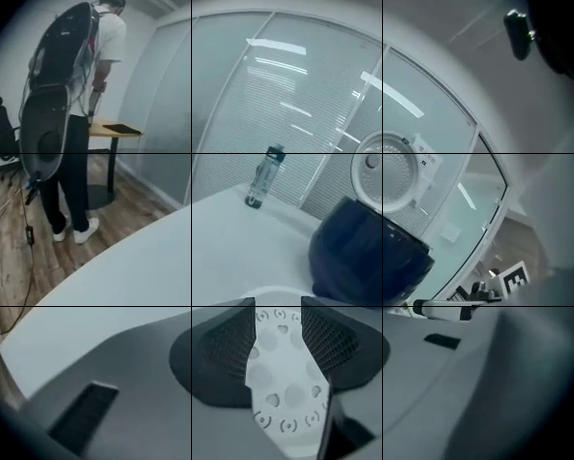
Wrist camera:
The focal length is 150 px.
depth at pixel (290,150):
104.4 cm.
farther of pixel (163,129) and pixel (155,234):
Pixel (163,129).
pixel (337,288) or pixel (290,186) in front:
Pixel (337,288).
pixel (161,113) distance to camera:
103.6 cm.
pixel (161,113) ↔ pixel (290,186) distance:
175.4 cm.
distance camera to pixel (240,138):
106.3 cm.
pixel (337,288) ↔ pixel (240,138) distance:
128.4 cm.
